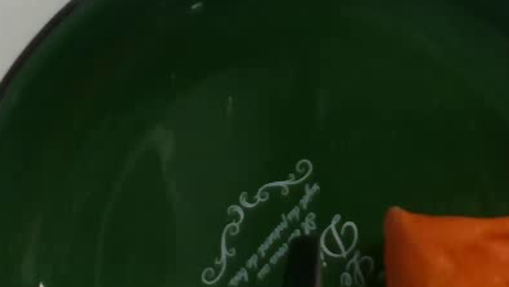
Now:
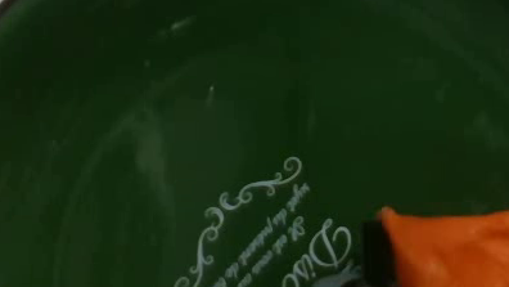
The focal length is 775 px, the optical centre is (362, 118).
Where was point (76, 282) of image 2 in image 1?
[115, 274]
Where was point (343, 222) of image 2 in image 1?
[350, 217]
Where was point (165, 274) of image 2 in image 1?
[192, 266]
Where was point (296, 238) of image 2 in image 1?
[308, 232]
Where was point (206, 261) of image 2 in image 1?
[229, 253]
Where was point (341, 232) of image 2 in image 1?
[348, 226]
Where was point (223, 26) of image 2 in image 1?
[239, 44]
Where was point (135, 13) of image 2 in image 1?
[161, 34]
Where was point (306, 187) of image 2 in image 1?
[316, 186]
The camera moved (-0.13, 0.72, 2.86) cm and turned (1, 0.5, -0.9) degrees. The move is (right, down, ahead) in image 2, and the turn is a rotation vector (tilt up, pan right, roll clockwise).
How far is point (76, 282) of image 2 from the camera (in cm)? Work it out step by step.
Same point in image 1: (115, 274)
Lens distortion: small
With the camera's turn undone = (115, 274) rotated by (-1, -0.5, 0.9) degrees = (104, 285)
Disparity in x = 104 - 76 = 28 px
Pixels from centre = 104 - 362 = -258 px
Depth = (focal length · move right - pixels from centre · move ahead) / disparity = (775 · (-0.13) - (-258) · 2.86) / 28 = (-100.75 - (-737.88)) / 28 = 637.13 / 28 = 22.8 cm
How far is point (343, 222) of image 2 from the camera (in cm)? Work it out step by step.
Same point in image 1: (350, 217)
Lens distortion: small
With the camera's turn undone = (350, 217) rotated by (-1, -0.5, 0.9) degrees = (342, 231)
Disparity in y = 231 - 222 = 9 px, too small to triangulate
Estimated depth ≈ 23.6 cm
